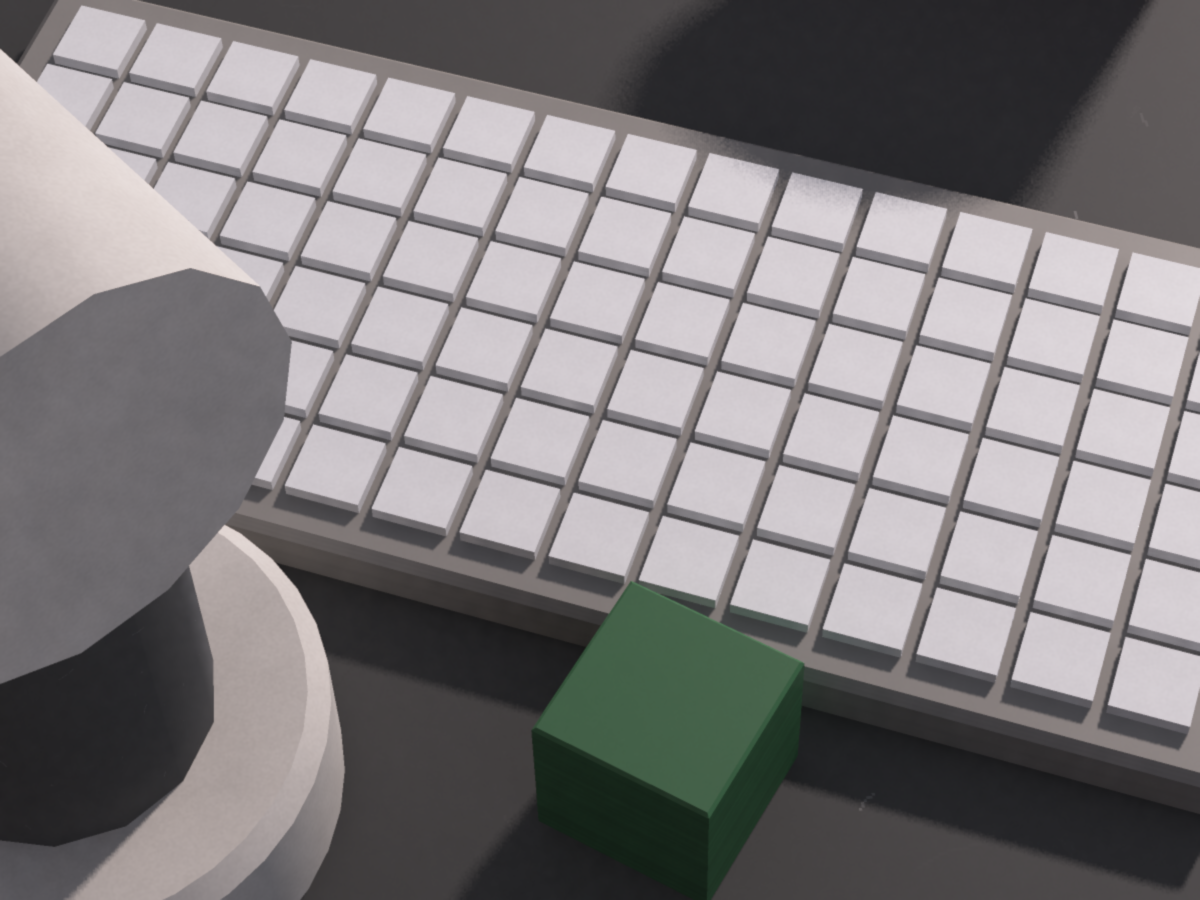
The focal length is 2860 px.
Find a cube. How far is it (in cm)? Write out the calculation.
Position in the image: (667, 741)
Edge pixels: (607, 855), (724, 625)
Size in the image = sqrt((724 - 607)**2 + (855 - 625)**2) = 258 px
True size ~ 5.1 cm
Distance from the camera = focal length * true size / size in the image = 2860 * 5.1 / 258 = 56.5 cm
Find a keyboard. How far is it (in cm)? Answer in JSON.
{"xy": [696, 386], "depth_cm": 59.8}
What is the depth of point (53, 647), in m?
0.443
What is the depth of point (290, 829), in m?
0.526
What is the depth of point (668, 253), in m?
0.622
